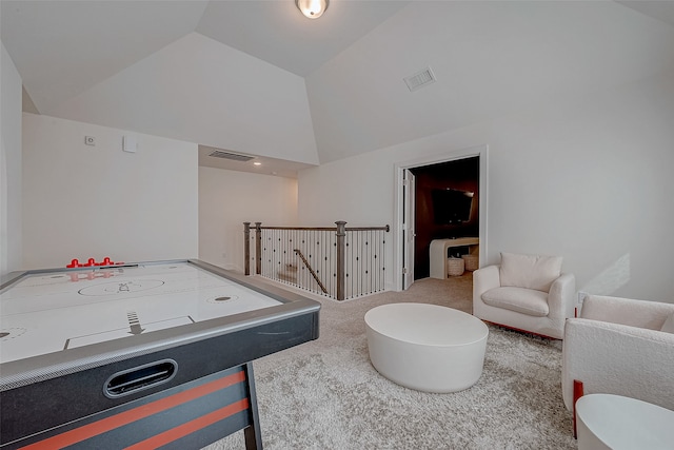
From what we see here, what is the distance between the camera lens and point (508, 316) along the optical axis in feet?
8.23

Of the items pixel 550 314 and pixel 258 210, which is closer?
pixel 550 314

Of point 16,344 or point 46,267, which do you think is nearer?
point 16,344

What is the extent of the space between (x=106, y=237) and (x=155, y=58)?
7.09 feet

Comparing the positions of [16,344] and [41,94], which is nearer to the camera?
[16,344]

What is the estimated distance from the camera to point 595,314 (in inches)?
68.2

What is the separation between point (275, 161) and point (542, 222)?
4.15 meters

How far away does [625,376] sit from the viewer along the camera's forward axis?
49.1 inches

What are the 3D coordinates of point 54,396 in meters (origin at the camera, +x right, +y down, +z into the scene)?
(-0.57, 0.35, 0.54)

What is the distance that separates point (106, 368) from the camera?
0.59 m

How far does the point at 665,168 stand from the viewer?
7.27 ft

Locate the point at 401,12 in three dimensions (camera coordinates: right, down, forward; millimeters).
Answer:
(639, -2099, 2617)

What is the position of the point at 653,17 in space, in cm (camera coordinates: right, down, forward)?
(234, -153, 196)

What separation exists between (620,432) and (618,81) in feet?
9.62

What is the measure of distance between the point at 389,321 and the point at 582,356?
3.57ft

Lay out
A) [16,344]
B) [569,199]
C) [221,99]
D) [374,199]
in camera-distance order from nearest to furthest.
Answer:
1. [16,344]
2. [569,199]
3. [221,99]
4. [374,199]

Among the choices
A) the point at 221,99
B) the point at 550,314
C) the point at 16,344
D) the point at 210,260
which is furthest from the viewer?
the point at 210,260

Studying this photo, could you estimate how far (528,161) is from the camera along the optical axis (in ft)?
9.68

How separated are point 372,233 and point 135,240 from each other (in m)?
3.33

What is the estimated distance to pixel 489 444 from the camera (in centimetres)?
131

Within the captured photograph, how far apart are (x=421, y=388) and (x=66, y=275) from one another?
95.0 inches

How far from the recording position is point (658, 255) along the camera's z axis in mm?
2252

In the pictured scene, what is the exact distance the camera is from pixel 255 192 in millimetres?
6285
